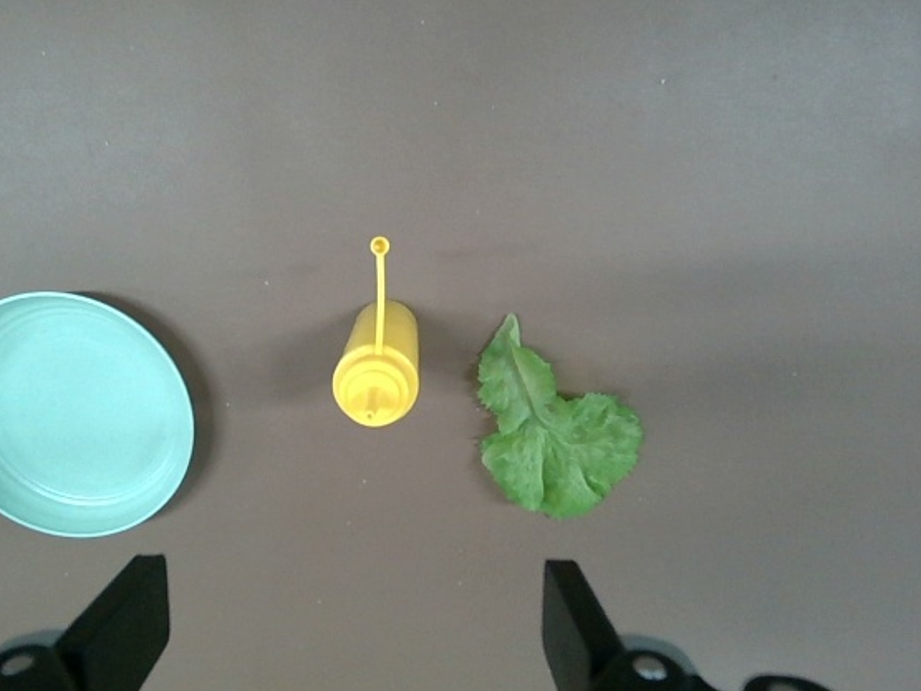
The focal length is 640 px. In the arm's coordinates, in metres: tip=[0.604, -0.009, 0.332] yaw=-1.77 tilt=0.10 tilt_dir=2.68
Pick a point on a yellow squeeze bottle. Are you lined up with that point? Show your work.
Yellow squeeze bottle: pixel (375, 378)
Where the gripper would land: (387, 383)
Offset right in the picture ≈ -0.006 m
Offset up in the picture ≈ 0.002 m
Picture right, in the arm's axes = (cos(yaw), sin(yaw)) = (cos(-1.77), sin(-1.77)) = (-0.198, -0.980)
Picture up, in the arm's axes = (-sin(yaw), cos(yaw)) = (0.980, -0.198)
Move = offset right × picture right + offset up × picture up = -0.006 × (-0.198, -0.980) + 0.002 × (0.980, -0.198) = (0.003, 0.005) m
Target = tip + move = (0.604, -0.009) + (0.003, 0.005) = (0.607, -0.004) m
Distance to move = √(0.003² + 0.005²) = 0.006 m
Lined up (within 0.02 m)? 0.006 < 0.02, so yes
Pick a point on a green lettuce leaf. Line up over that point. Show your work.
Green lettuce leaf: pixel (559, 453)
Where the gripper would land: (387, 383)
Offset right in the picture ≈ 0.126 m
Offset up in the picture ≈ -0.099 m
Picture right, in the arm's axes = (cos(yaw), sin(yaw)) = (cos(-1.77), sin(-1.77)) = (-0.198, -0.980)
Picture up, in the arm's axes = (-sin(yaw), cos(yaw)) = (0.980, -0.198)
Move = offset right × picture right + offset up × picture up = 0.126 × (-0.198, -0.980) + (-0.099) × (0.980, -0.198) = (-0.122, -0.104) m
Target = tip + move = (0.604, -0.009) + (-0.122, -0.104) = (0.482, -0.113) m
Distance to move = √((-0.122)² + (-0.104)²) = 0.160 m
Lined up already (within 0.02 m)? 0.160 ≥ 0.02, so no
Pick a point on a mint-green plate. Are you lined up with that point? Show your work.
Mint-green plate: pixel (65, 411)
Where the gripper would land: (387, 383)
Offset right in the picture ≈ -0.261 m
Offset up in the picture ≈ -0.063 m
Picture right, in the arm's axes = (cos(yaw), sin(yaw)) = (cos(-1.77), sin(-1.77)) = (-0.198, -0.980)
Picture up, in the arm's axes = (-sin(yaw), cos(yaw)) = (0.980, -0.198)
Move = offset right × picture right + offset up × picture up = -0.261 × (-0.198, -0.980) + (-0.063) × (0.980, -0.198) = (-0.010, 0.268) m
Target = tip + move = (0.604, -0.009) + (-0.010, 0.268) = (0.594, 0.259) m
Distance to move = √((-0.010)² + 0.268²) = 0.268 m
Lined up (within 0.02 m)? 0.268 ≥ 0.02, so no
